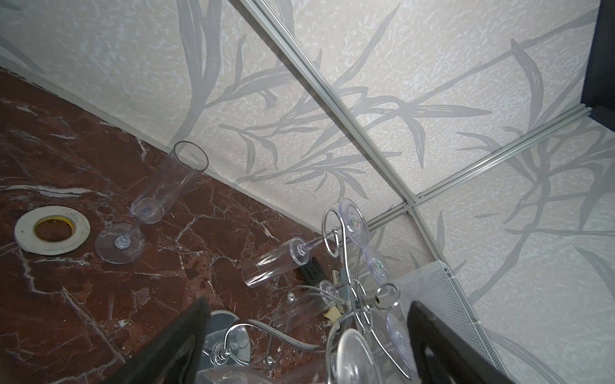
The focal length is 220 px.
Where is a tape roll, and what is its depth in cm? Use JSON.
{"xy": [56, 245], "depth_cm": 31.5}
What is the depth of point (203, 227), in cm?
52.6
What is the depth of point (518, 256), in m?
0.66
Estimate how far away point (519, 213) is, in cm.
69.9
